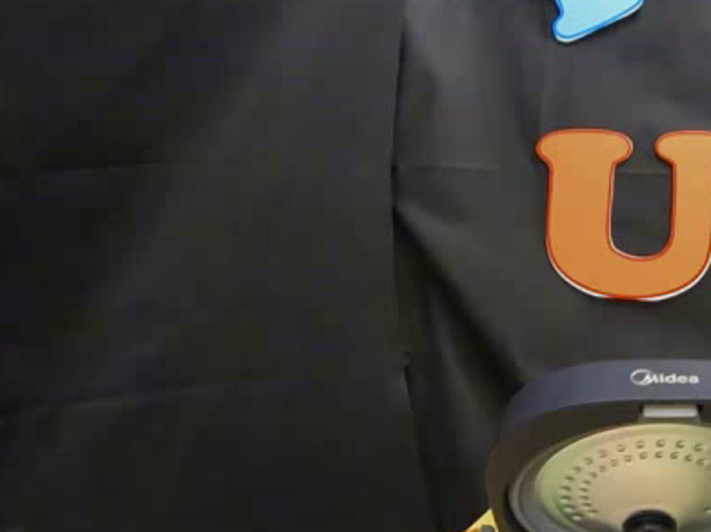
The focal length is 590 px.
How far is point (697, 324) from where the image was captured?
2.357 feet

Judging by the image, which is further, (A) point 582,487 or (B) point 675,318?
(B) point 675,318

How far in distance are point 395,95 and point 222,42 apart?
33.9 cm

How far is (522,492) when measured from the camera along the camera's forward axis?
0.335 meters

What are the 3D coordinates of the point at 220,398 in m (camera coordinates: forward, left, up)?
(0.838, 0.218, -0.208)

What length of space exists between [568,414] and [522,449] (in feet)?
0.136

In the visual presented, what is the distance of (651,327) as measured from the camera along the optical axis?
29.94 inches

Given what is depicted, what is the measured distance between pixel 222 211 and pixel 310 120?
20.5 centimetres

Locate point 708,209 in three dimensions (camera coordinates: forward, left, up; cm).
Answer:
(70.7, -49.3, 9.7)

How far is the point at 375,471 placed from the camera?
3.166 ft

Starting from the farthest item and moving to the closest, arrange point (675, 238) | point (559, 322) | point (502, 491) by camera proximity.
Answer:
point (559, 322) > point (675, 238) > point (502, 491)

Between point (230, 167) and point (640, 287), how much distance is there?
64.1 cm

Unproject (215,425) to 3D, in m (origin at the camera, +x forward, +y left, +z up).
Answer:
(0.830, 0.232, -0.251)

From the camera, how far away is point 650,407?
10.15 inches

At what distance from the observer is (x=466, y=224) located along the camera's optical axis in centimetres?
92.3

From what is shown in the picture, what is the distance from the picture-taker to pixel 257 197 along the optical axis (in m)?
0.856

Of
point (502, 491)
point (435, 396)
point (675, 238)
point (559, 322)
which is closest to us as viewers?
point (502, 491)

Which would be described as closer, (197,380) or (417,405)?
(197,380)

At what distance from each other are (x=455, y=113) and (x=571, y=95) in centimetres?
19.5

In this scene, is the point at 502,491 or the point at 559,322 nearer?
the point at 502,491

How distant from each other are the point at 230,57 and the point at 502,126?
1.508 feet

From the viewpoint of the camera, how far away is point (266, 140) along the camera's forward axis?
85.5 cm

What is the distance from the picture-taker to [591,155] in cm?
80.8
